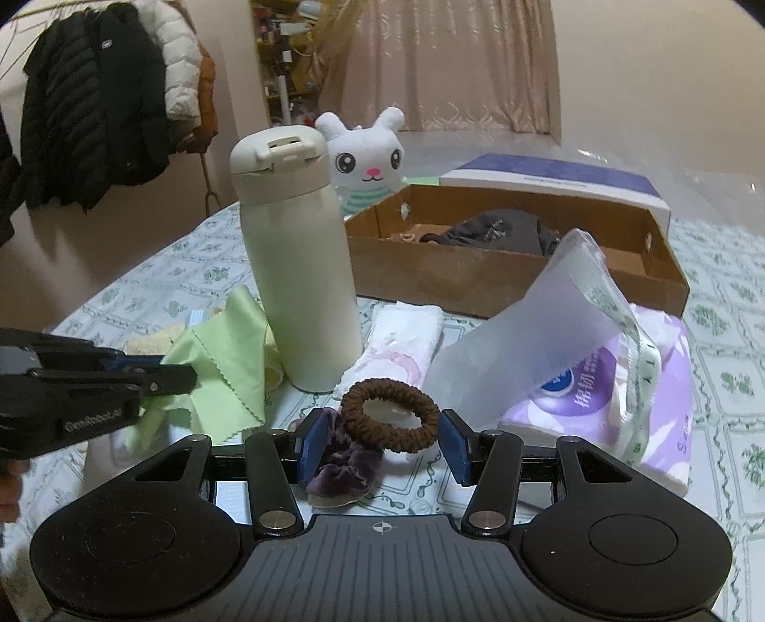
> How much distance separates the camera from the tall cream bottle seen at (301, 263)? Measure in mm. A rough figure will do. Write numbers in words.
two hundred nine millimetres
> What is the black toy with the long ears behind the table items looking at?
The toy is white, not black.
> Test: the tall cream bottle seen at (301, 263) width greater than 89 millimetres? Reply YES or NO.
NO
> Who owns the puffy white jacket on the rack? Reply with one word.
Unknown
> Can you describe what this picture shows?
A black gripper holds a fuzzy brown ring over a table with a patterned cloth, where a tall bottle, a purple package, an open box and other items sit, with jackets hanging in the background.
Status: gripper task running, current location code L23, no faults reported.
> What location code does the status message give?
Location code L23
